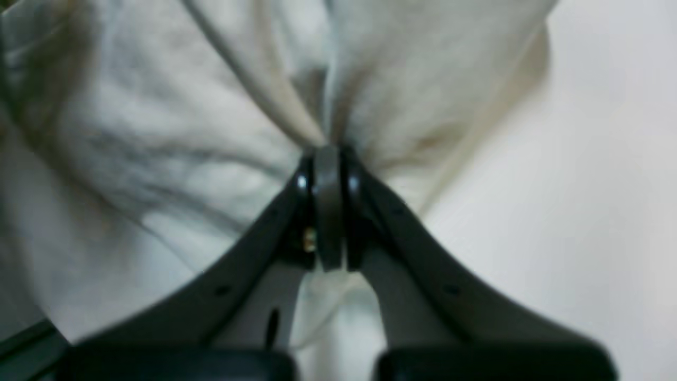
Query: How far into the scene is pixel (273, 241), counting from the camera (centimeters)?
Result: 7.3
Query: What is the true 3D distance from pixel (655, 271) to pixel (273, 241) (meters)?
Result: 0.201
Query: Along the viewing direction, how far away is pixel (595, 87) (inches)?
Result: 5.8
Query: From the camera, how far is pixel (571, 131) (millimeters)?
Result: 150
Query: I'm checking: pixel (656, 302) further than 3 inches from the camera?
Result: Yes
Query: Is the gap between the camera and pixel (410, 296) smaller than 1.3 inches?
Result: No
